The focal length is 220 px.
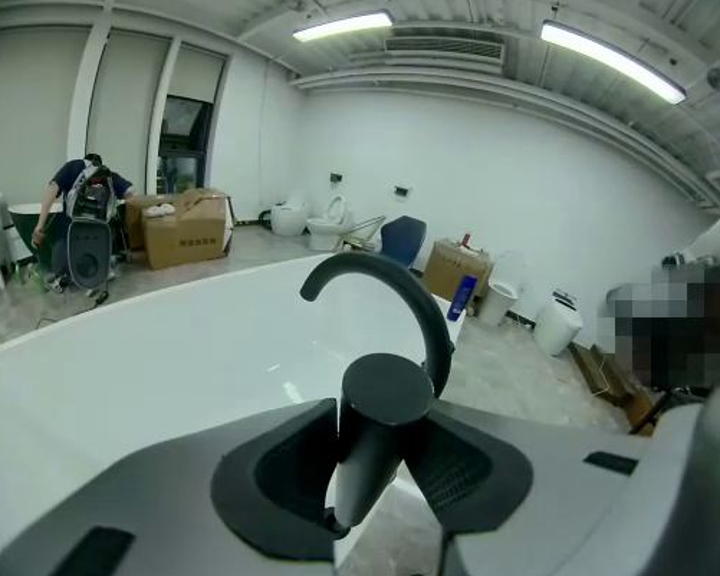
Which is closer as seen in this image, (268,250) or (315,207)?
(268,250)

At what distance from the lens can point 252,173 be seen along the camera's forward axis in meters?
3.01

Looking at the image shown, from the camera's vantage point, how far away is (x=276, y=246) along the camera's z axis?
271.4cm

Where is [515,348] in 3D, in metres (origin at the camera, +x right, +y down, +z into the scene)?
(1.504, 0.579, 1.779)

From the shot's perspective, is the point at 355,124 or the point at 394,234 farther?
the point at 355,124

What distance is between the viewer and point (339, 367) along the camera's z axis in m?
1.04

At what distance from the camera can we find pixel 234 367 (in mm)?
748

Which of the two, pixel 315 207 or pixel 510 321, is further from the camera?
pixel 315 207

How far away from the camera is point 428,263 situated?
2092 mm

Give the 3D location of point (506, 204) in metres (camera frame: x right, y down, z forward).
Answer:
(1.746, -1.016, 2.212)

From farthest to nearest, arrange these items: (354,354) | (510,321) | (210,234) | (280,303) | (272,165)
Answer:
1. (272,165)
2. (510,321)
3. (210,234)
4. (354,354)
5. (280,303)

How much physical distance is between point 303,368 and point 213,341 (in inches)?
17.58

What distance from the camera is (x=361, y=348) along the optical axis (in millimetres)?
1053

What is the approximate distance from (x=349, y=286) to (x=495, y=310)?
1.78 metres

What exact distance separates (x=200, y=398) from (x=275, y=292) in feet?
1.65

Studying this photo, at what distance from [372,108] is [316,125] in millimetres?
1008

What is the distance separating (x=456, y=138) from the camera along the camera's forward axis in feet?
7.48

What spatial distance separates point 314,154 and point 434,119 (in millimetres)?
1951

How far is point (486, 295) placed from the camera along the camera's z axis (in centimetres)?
213.8

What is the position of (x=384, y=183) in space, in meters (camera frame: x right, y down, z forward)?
(0.336, -1.481, 2.875)

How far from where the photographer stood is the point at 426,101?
229.3 centimetres

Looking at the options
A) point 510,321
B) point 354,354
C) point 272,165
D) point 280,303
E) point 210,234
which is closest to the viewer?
point 280,303

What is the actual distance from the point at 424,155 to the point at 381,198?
2.711 feet
